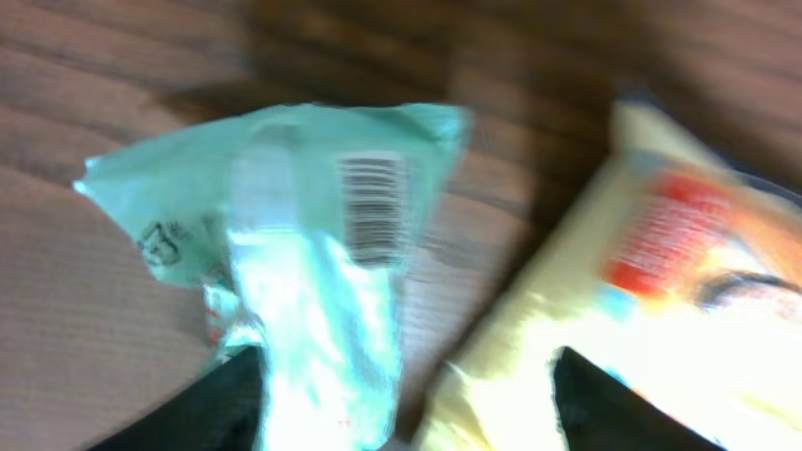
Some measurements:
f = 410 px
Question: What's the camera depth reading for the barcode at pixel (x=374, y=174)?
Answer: 82 millimetres

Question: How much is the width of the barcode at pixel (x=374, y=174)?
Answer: 13 millimetres

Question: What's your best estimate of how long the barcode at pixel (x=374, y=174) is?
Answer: 23 millimetres

